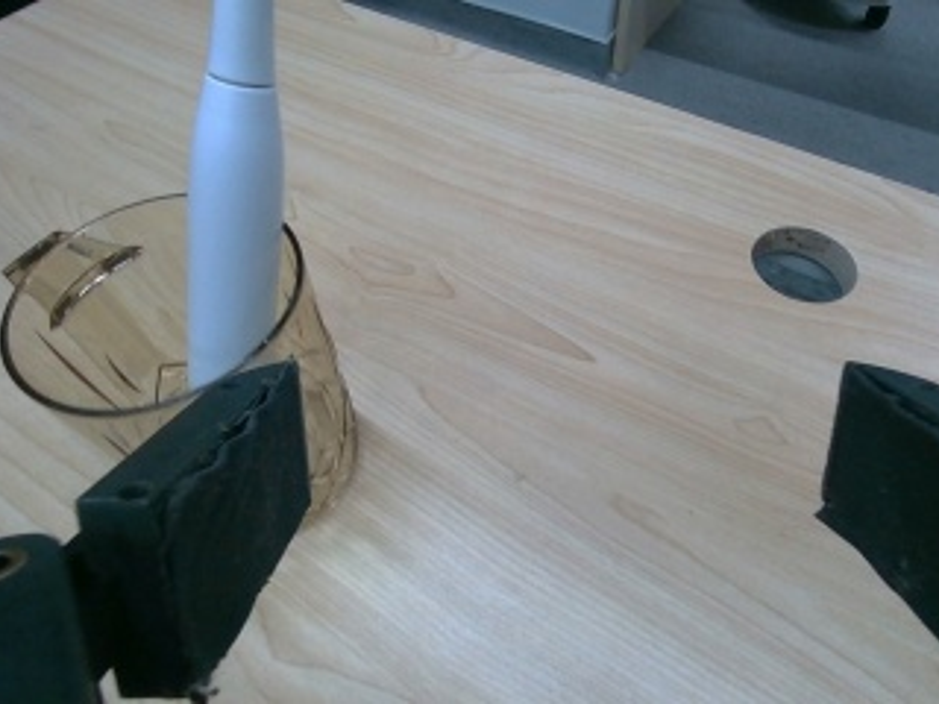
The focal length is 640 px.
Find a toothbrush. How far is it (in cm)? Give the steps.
Position in the image: (236, 192)
Endpoints: (189, 193), (283, 193)
Apparent size = 283 - 189 = 94 px
True size ≈ 2.3 cm
Depth = focal length * true size / apparent size = 640 * 2.3 / 94 = 15.7 cm
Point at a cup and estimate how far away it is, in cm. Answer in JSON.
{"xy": [165, 344], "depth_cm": 22.6}
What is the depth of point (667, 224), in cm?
32.4
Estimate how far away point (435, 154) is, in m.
0.357
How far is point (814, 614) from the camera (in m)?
0.216
